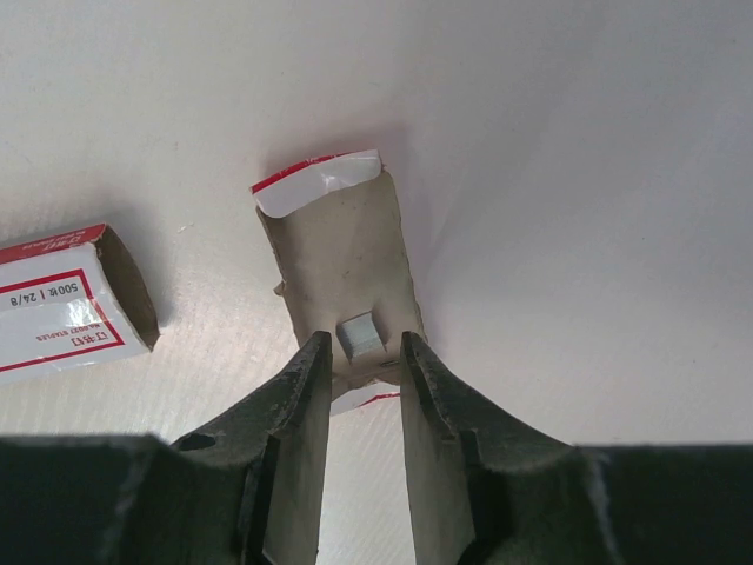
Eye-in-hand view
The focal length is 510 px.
the outer sleeve at (10, 308) offset from gripper (L/R): 0.10m left
fingertips → the inner tray at (346, 265): 0.02m
depth to the outer sleeve at (10, 308): 0.14m
the small grey staple strip at (361, 337) z-depth: 0.16m
